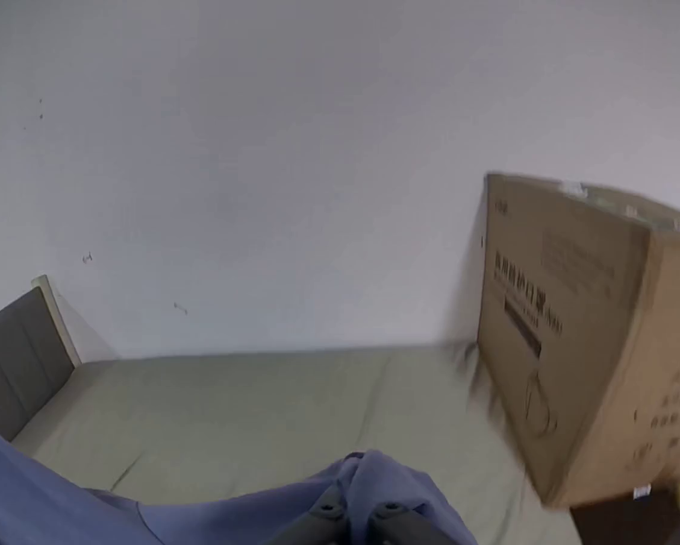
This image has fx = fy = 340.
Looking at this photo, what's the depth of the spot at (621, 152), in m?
Approximately 0.759m.
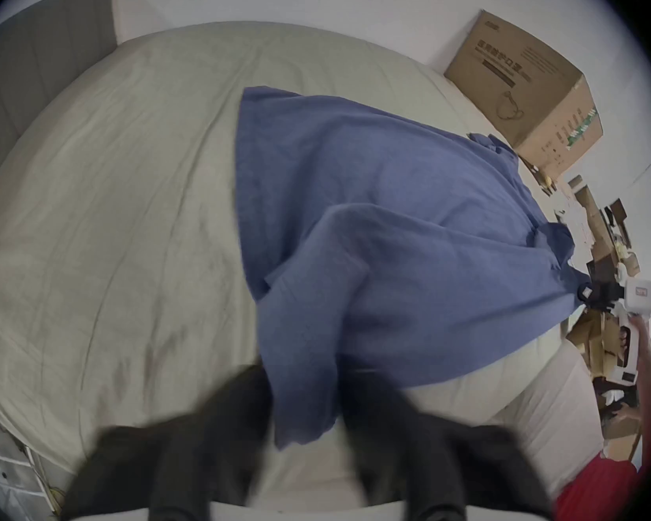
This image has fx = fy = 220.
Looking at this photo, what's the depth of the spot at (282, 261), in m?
Approximately 0.159m.
